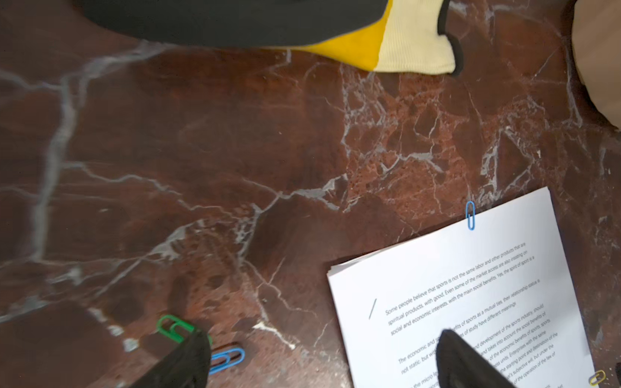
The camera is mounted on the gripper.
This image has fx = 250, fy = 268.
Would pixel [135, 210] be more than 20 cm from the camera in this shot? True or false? false
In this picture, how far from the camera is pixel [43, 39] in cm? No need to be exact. 13
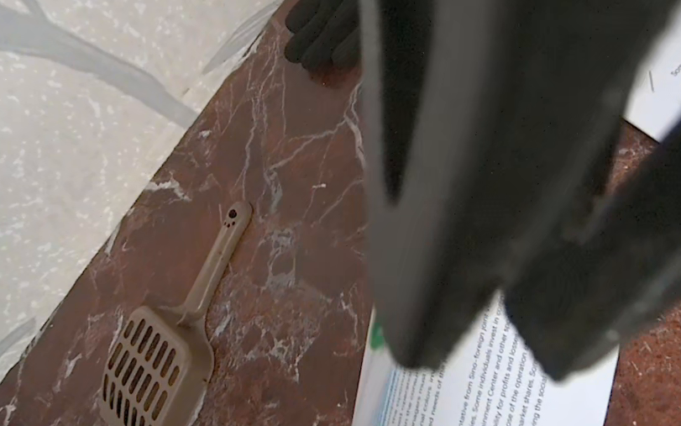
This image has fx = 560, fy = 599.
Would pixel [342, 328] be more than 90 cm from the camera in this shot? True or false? false
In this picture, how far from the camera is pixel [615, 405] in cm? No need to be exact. 28
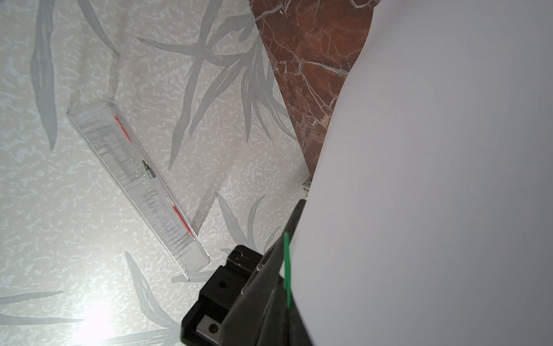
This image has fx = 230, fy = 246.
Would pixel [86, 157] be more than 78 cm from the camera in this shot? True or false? false
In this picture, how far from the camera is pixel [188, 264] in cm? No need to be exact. 62
